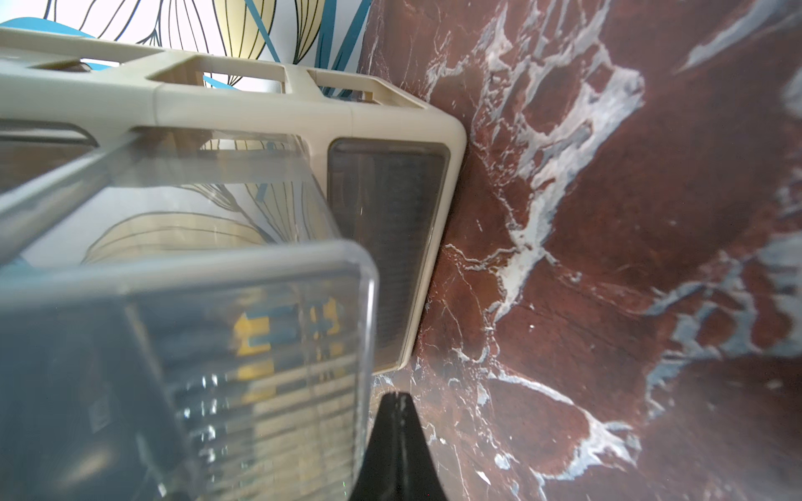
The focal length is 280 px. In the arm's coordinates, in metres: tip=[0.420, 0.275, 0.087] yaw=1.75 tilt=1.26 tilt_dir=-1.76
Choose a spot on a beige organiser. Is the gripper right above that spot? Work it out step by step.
Beige organiser: at (391, 125)
Going straight down, the gripper lands at: (557, 369)
Gap right in the picture ≈ -0.054 m
Gap up in the picture ≈ 0.100 m
Picture right, in the arm's axes = (cos(yaw), sin(yaw)) = (cos(1.75), sin(1.75)) = (-0.178, 0.984)
Picture up, in the arm's axes = (-sin(yaw), cos(yaw)) = (-0.984, -0.178)
Move = gap right × picture right + gap up × picture up = -0.054 × (-0.178, 0.984) + 0.100 × (-0.984, -0.178) = (-0.089, -0.071) m
Goal = tip + move = (0.420, 0.275) + (-0.089, -0.071) = (0.331, 0.204) m
Distance to move = √((-0.089)² + (-0.071)²) = 0.114 m
Lined up (within 0.02 m)? 0.114 ≥ 0.02, so no
